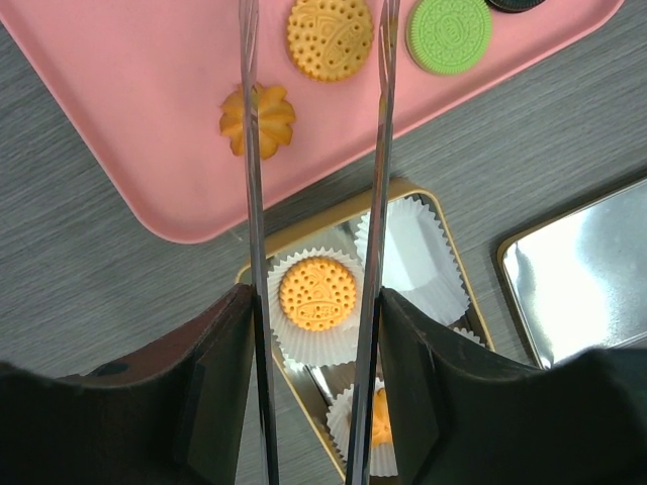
**Question:** Straight-line distance from the fingertips of the gripper to the round orange cookie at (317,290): greater than 20cm?
(a) No (b) Yes
**Answer:** a

**Question:** what's the camera-frame offset from the round orange cookie at (317,290) to the white paper cup at (334,346) (left/right, up/down, forward/back)?
(a) right: 1.0cm / down: 3.7cm / forward: 0.7cm (b) right: 1.0cm / up: 3.7cm / forward: 0.7cm
**Answer:** a

